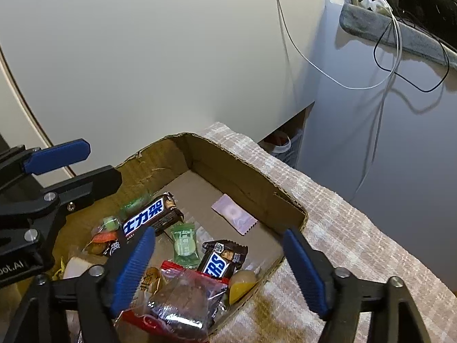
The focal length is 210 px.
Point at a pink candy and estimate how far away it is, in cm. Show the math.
Pixel: (234, 215)
Edge pixels: (217, 199), (250, 229)
Size in pixels = √((250 - 217)² + (229 - 199)²) = 45 px
Physical size ≈ 4.8 cm
Distance from the camera = focal length · physical size / size in pixels = 210 · 4.8 / 45 = 22.4 cm
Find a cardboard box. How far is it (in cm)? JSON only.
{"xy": [240, 177], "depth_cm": 19.8}
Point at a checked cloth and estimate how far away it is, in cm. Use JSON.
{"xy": [352, 232], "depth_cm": 18.3}
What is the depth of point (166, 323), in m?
0.093
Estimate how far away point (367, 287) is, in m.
0.060
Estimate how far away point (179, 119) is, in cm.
29.5
